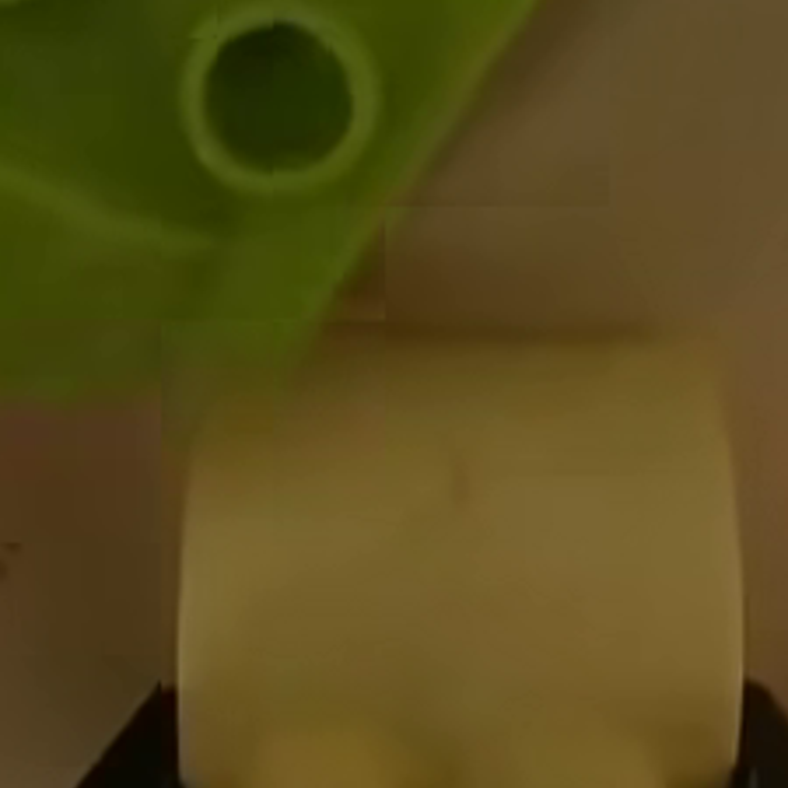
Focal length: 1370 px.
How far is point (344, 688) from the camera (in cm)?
7.4
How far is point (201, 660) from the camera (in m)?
0.074
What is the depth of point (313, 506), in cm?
7.5
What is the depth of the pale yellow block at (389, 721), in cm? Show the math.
Real size: about 3.0 cm
Edges: (183, 721), (737, 721)
Apparent size = 737 - 183 = 554 px
Distance from the camera = focal length * real size / apparent size = 1370 * 3.0 / 554 = 7.4 cm
